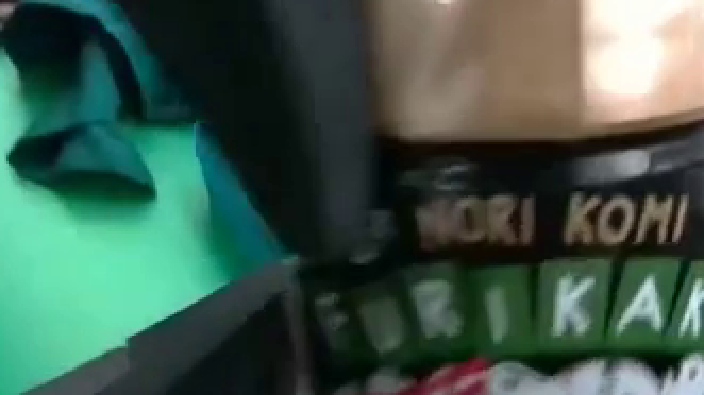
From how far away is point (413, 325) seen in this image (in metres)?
0.06

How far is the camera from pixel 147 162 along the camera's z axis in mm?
499

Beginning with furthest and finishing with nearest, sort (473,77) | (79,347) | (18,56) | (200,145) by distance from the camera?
(18,56) > (200,145) > (79,347) > (473,77)

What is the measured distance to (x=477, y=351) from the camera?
0.200ft

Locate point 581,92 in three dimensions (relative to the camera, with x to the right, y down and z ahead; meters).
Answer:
(0.018, -0.008, 0.052)

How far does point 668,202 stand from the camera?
0.185 feet

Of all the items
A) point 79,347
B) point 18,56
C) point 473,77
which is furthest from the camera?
point 18,56

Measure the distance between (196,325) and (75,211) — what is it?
0.41 m

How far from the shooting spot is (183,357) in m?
0.07

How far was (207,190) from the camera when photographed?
0.49 m

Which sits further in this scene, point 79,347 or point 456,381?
point 79,347

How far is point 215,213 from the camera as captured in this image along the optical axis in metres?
0.47

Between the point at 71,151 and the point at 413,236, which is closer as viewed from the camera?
the point at 413,236

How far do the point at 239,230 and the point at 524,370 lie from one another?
39.0cm

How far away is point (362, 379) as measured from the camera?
2.66 inches

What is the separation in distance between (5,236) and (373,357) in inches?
16.92

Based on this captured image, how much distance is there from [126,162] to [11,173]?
0.08 meters

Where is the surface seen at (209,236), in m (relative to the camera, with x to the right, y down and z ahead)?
(-0.089, 0.025, 0.462)

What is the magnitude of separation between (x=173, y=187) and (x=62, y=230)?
0.07 metres

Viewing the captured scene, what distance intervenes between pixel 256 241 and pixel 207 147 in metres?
0.07

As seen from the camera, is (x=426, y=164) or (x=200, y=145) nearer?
(x=426, y=164)

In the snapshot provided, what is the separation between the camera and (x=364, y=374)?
67 millimetres

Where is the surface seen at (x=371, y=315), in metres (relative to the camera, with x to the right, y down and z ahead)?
(0.002, 0.011, 0.065)
